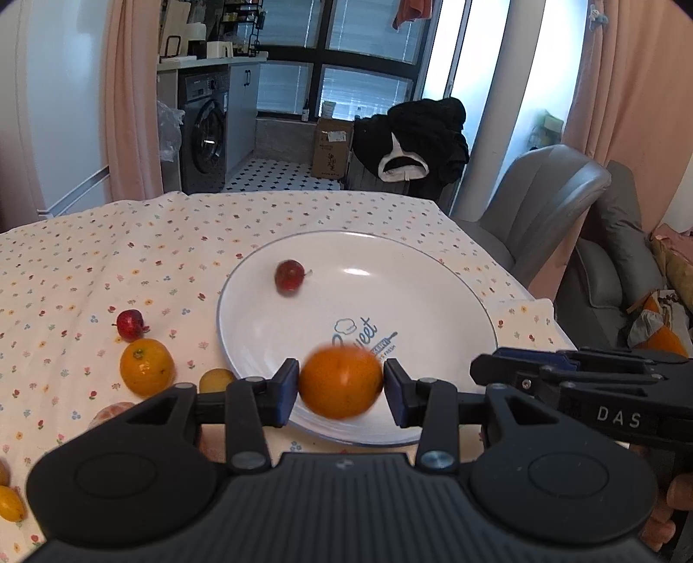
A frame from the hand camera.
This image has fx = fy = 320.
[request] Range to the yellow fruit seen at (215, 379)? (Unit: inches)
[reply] 7.2 in from the camera.
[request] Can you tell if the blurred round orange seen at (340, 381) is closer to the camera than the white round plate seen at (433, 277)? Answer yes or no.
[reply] Yes
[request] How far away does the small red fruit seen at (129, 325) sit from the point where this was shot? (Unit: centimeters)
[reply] Its depth is about 20.4 cm.
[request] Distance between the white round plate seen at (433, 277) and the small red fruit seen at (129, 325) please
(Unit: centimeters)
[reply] Just about 26.0 cm.
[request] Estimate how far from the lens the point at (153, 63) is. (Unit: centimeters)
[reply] I'd say 77.6 cm.
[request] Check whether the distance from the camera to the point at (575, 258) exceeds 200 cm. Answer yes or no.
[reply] No
